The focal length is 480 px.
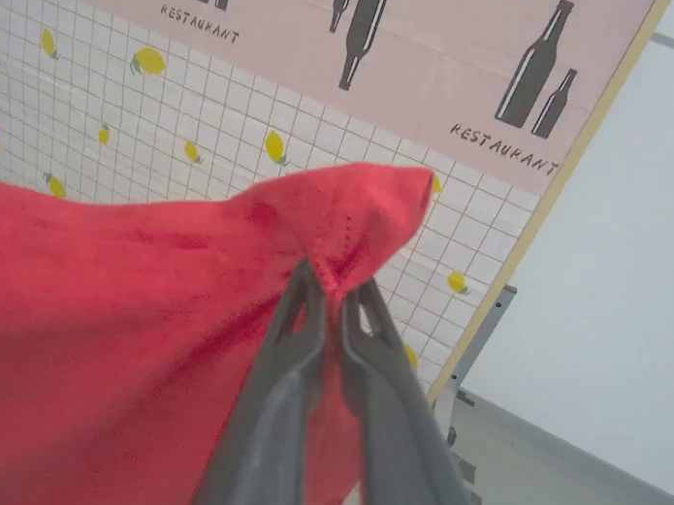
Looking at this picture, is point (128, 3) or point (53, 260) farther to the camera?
point (128, 3)

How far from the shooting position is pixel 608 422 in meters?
1.073

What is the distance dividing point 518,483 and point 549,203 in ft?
2.184

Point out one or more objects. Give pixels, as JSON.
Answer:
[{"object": "garment", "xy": [366, 201]}]

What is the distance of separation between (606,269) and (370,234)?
3.267ft

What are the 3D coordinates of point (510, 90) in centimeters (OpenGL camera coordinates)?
(26.4, 24.7, -72.8)

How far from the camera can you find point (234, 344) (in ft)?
0.369

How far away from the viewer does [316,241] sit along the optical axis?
0.106m

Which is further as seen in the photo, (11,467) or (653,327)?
(653,327)

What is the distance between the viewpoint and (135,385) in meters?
0.113

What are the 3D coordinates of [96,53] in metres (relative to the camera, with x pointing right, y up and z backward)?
(-0.511, 0.422, -0.967)

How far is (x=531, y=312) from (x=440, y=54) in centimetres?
58.6

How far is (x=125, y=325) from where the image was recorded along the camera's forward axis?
108mm

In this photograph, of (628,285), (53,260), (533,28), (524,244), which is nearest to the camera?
(53,260)

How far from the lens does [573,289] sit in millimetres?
991

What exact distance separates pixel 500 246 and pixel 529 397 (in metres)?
0.476

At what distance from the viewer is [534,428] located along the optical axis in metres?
1.145

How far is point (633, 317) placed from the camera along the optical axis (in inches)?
38.24
